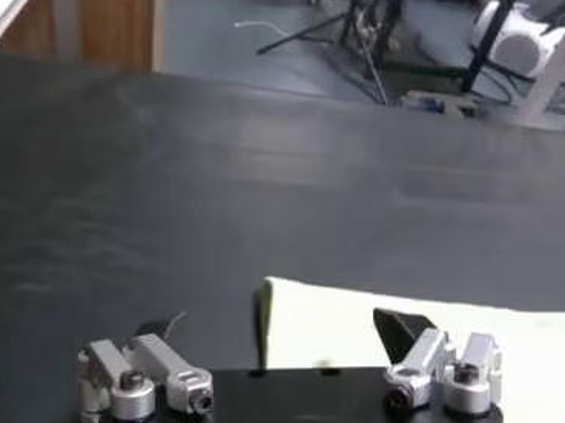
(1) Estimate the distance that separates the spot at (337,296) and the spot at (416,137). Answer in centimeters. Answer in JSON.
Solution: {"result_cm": 19.3}
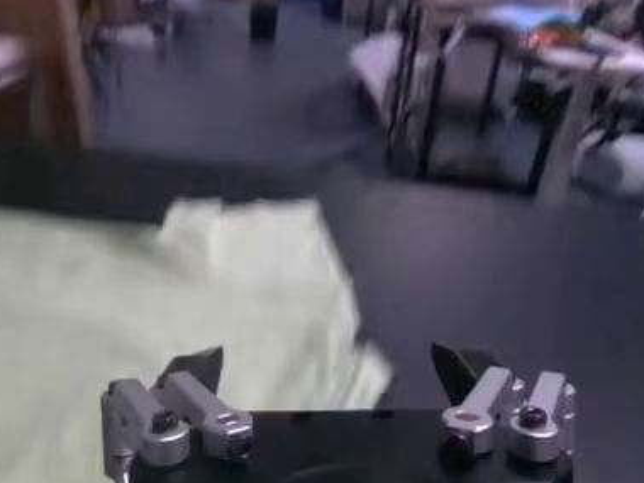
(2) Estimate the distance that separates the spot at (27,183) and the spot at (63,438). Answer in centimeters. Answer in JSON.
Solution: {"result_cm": 43.2}
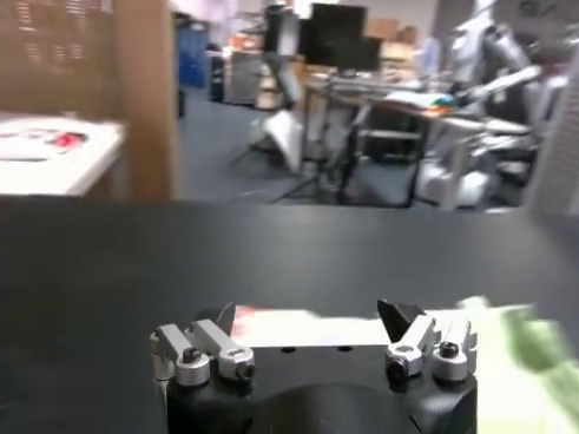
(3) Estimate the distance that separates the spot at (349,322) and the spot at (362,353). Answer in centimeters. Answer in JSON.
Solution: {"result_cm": 20.2}
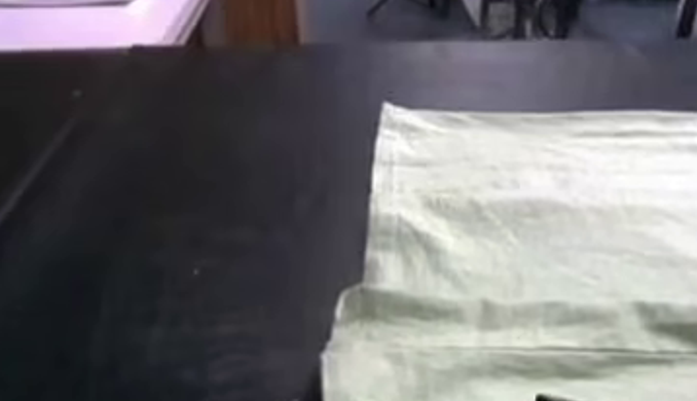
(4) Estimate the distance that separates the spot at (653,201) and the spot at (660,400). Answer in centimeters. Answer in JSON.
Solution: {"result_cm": 16.9}
